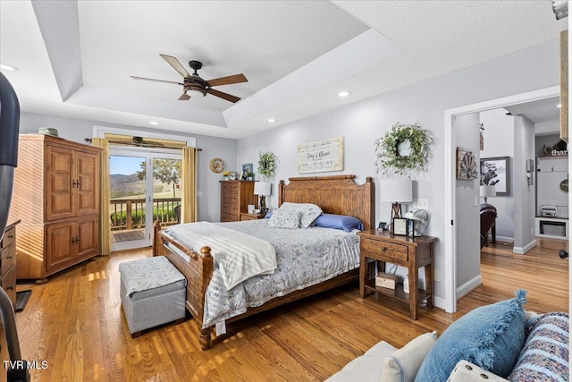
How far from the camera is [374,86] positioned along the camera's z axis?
3111mm

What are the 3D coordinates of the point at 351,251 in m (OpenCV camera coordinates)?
(0.80, 0.74, 3.15)

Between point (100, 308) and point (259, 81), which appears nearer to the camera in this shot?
point (100, 308)

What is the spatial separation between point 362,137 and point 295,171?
153 centimetres

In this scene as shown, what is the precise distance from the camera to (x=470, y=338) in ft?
2.49

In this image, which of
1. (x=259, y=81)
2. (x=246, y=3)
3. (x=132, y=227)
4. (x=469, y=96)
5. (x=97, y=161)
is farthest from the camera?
(x=132, y=227)

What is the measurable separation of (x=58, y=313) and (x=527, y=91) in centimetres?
490

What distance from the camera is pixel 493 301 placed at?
2945 mm

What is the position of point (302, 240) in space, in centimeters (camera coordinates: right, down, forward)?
(19, 55, 291)

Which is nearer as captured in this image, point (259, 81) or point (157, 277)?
point (157, 277)

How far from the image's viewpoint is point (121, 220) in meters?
5.33

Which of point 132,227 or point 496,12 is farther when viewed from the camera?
point 132,227

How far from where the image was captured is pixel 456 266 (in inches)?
116

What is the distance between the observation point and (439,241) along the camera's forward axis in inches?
113

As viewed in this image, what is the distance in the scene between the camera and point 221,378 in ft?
5.89

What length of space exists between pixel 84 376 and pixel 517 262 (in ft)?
19.3

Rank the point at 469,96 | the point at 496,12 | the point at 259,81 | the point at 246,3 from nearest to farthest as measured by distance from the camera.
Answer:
the point at 496,12 → the point at 246,3 → the point at 469,96 → the point at 259,81

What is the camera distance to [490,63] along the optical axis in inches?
97.3

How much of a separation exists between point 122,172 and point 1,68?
2671mm

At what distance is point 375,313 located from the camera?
2693mm

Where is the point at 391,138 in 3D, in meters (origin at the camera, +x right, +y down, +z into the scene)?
(1.26, -0.63, 3.12)

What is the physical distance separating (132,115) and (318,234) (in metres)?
3.72

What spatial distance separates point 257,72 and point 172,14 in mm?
1316
